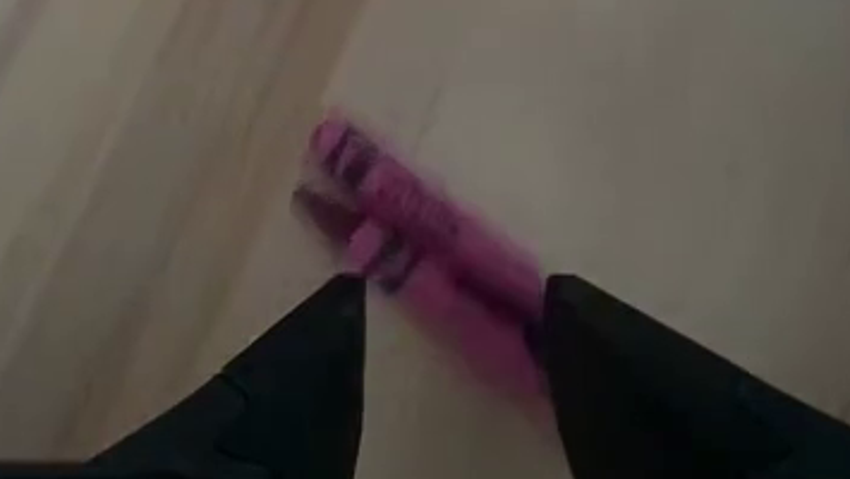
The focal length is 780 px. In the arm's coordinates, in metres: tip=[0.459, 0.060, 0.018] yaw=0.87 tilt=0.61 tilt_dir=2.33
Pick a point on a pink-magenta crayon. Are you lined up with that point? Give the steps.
Pink-magenta crayon: pixel (389, 188)
Where the gripper would land if it went straight down: (445, 323)
Offset right in the picture ≈ -0.010 m
Offset up in the picture ≈ 0.021 m
Picture right, in the arm's axes = (cos(yaw), sin(yaw)) = (cos(0.87), sin(0.87)) = (0.645, 0.764)
Picture up, in the arm's axes = (-sin(yaw), cos(yaw)) = (-0.764, 0.645)
Move = offset right * picture right + offset up * picture up = -0.010 * (0.645, 0.764) + 0.021 * (-0.764, 0.645) = (-0.022, 0.006) m
Target = tip + move = (0.459, 0.060) + (-0.022, 0.006) = (0.437, 0.066) m
Distance to move = sqrt((-0.022)^2 + 0.006^2) = 0.023 m
Lined up (within 0.02 m)? 0.023 >= 0.02, so no
